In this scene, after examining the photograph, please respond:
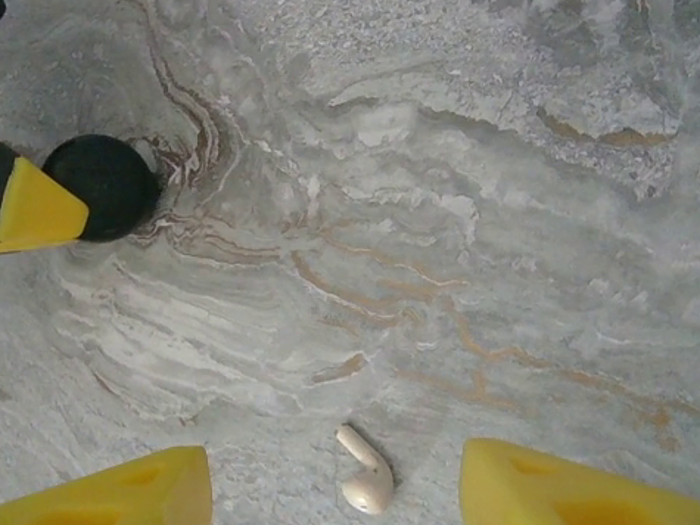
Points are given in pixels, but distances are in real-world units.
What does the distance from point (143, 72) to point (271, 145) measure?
9.7cm

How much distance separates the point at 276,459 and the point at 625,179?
16.1 centimetres

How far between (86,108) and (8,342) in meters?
0.14

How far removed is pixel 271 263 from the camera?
0.24m

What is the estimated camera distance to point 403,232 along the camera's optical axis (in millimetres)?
208

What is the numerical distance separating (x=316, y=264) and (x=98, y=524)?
159 millimetres

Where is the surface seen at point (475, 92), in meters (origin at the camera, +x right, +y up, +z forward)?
(0.043, 0.058, 0.198)

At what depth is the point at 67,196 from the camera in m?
0.23

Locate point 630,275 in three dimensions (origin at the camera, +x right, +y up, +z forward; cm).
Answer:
(8.1, -0.4, 17.0)

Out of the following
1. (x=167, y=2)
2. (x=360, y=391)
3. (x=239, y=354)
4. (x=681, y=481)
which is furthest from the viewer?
(x=167, y=2)

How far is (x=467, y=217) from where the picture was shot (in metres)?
0.20

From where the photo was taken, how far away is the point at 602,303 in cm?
17.3

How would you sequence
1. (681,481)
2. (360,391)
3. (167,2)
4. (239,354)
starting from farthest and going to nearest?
1. (167,2)
2. (239,354)
3. (360,391)
4. (681,481)

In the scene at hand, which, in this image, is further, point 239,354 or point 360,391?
point 239,354

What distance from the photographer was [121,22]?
297mm

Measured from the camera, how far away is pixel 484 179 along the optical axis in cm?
19.4

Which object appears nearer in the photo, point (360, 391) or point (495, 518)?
point (495, 518)

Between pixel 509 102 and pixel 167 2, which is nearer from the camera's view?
pixel 509 102

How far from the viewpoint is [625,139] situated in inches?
6.81

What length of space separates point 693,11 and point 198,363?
0.22 metres

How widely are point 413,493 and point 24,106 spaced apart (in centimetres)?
31.2

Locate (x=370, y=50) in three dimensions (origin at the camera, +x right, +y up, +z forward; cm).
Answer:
(0.8, 8.1, 22.0)

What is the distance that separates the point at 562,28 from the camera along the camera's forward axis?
7.25 inches
